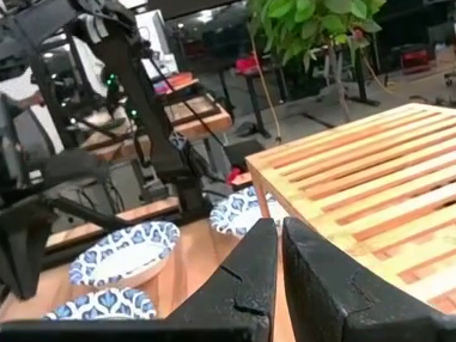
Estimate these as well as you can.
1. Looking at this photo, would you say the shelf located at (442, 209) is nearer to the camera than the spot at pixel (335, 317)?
No
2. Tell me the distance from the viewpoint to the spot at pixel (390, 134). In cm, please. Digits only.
43.0
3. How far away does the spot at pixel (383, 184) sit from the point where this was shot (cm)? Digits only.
31.4
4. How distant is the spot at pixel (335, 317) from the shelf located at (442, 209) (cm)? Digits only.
23.4
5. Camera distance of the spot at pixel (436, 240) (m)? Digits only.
0.228
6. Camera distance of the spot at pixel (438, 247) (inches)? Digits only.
8.7
